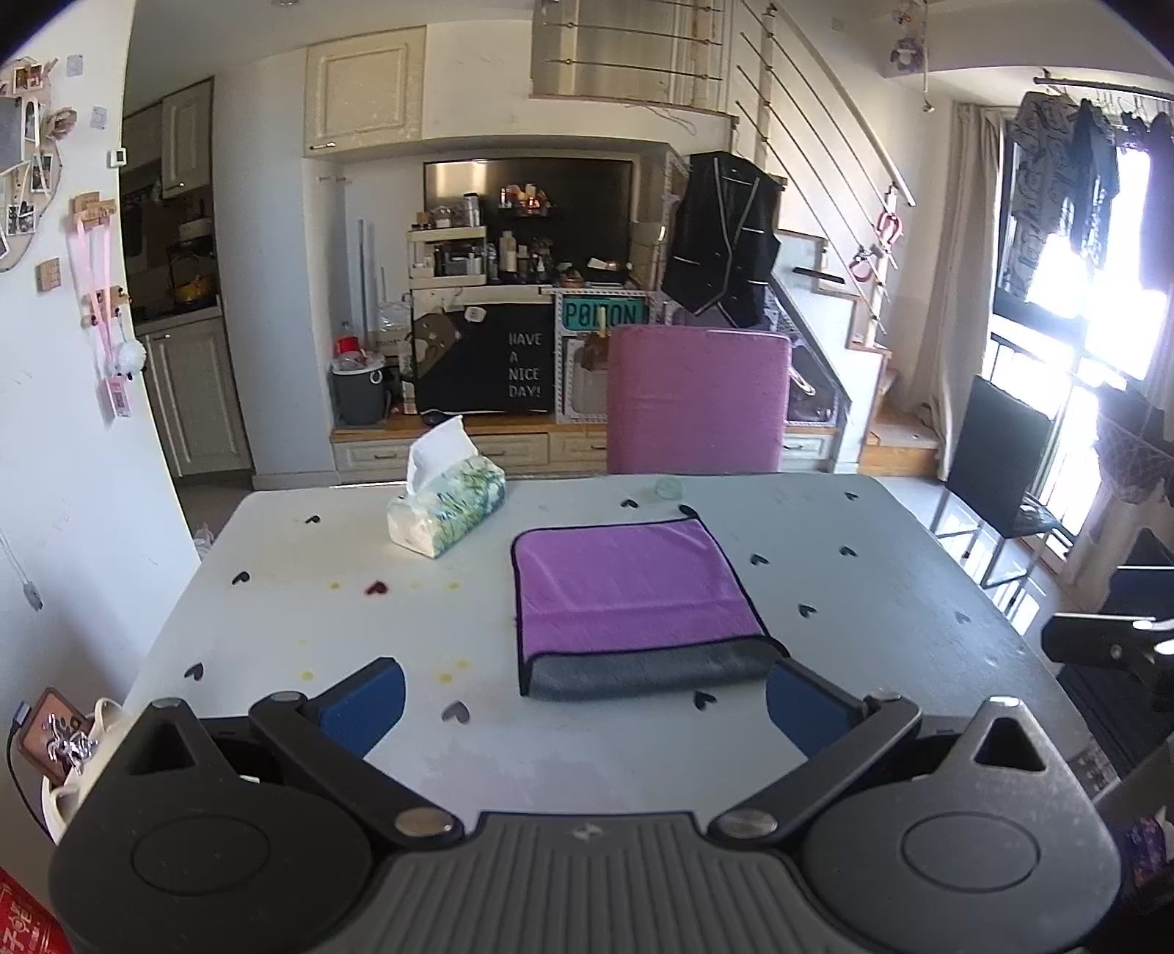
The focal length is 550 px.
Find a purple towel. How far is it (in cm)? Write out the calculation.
Position in the image: (630, 587)
Edge pixels: (515, 620), (749, 599)
Apparent size = √((749 - 515)² + (620 - 599)²) = 235 px
Actual size ≈ 28.9 cm
Distance from the camera = focal length · actual size / apparent size = 550 · 28.9 / 235 = 67.6 cm
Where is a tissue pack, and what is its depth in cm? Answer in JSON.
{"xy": [447, 505], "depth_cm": 71.2}
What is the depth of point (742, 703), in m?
0.532
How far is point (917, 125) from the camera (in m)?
1.916
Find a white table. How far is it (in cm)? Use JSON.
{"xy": [293, 624], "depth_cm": 59.2}
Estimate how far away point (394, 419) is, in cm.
231.7
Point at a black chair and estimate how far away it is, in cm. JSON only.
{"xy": [1006, 470], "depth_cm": 144.9}
